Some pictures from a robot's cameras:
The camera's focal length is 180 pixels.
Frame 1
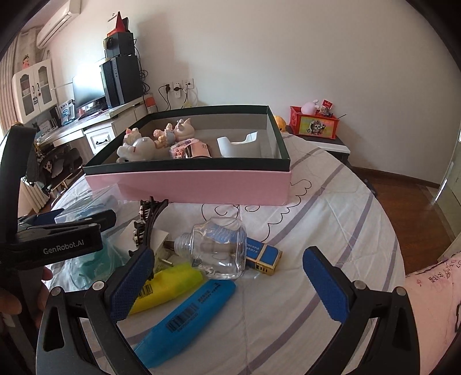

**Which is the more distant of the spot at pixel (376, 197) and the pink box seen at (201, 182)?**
the spot at pixel (376, 197)

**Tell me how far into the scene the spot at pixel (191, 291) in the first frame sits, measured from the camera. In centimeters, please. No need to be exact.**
13 cm

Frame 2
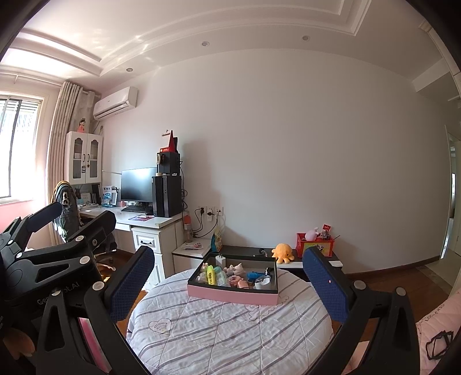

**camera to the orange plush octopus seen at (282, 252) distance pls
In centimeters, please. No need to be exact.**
134 cm

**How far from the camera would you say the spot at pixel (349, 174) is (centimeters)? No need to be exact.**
142 cm

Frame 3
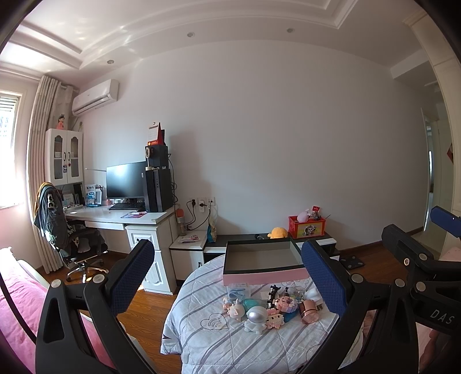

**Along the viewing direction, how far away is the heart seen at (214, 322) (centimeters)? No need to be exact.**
34 cm

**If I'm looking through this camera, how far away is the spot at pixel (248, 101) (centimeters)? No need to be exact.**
162 cm

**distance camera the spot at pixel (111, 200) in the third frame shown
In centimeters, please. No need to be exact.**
180 cm

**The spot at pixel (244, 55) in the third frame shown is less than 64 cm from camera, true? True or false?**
false

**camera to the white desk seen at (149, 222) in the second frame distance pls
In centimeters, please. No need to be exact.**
135 cm

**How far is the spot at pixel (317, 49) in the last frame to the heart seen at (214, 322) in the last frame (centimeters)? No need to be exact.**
260 cm

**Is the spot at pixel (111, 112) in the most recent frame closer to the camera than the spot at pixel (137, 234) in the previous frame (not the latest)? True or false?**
false

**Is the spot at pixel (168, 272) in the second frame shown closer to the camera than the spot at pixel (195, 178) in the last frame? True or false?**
true

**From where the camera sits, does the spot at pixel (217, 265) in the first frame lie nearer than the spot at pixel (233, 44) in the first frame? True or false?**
true

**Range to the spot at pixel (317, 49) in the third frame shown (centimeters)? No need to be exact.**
145 cm

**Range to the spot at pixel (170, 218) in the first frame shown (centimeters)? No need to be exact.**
19 cm

